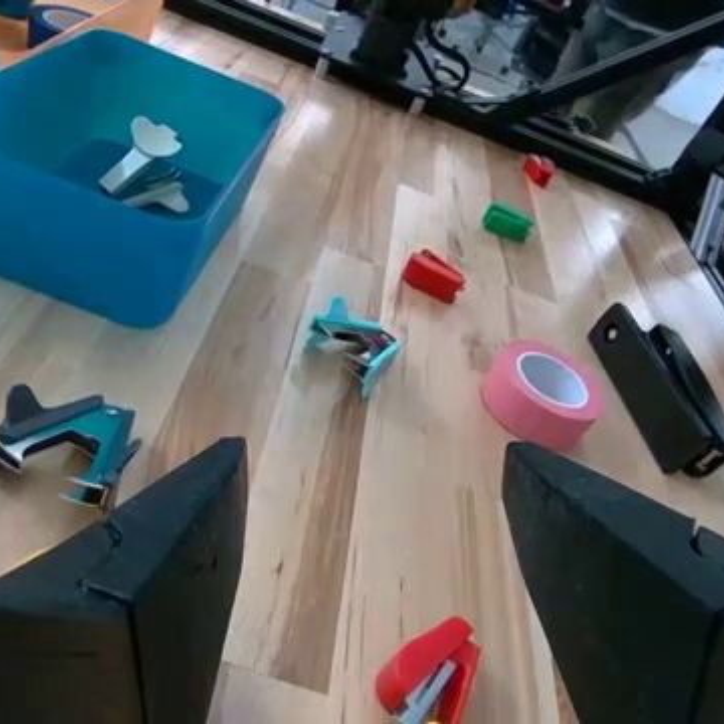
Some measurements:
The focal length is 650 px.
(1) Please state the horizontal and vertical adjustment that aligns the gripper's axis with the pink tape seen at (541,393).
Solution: 11.1 cm right, 8.0 cm down.
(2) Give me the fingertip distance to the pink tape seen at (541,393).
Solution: 27.3 cm.
